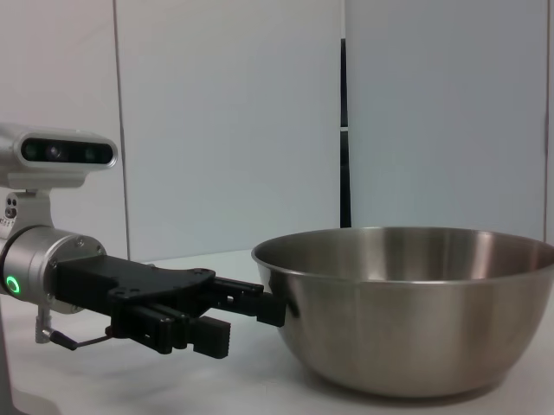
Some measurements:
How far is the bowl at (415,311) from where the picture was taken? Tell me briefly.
The range from the camera to the bowl at (415,311) is 13.0 in.
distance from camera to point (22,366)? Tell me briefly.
Point (22,366) sits 18.3 in from the camera.
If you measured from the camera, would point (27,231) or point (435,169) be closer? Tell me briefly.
Between point (27,231) and point (435,169), the lens is nearest to point (27,231).
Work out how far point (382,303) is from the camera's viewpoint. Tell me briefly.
From the lens, point (382,303) is about 13.1 in away.
